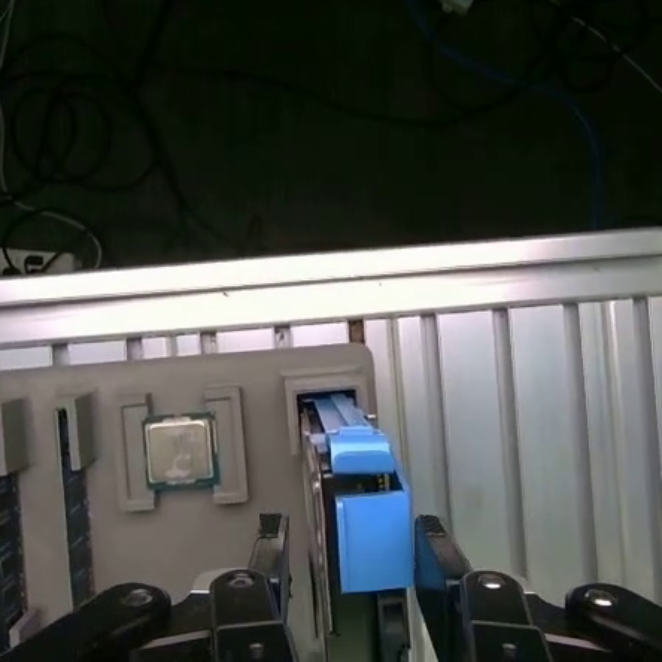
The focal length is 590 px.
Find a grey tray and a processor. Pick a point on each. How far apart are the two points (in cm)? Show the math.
Grey tray: pixel (260, 372), depth ≈ 31.1 cm
Processor: pixel (179, 449), depth ≈ 29.6 cm
Gap across the image ≈ 5.4 cm
Depth gap = 31.1 - 29.6 = 1.5 cm
Total distance = sqrt(gap across the image^2 + depth gap^2) = sqrt(5.4^2 + 1.5^2) = 5.6 cm
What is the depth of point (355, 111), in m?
1.15
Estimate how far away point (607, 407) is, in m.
0.33
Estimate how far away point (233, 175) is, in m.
1.14
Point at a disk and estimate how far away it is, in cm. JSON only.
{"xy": [366, 461], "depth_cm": 15.5}
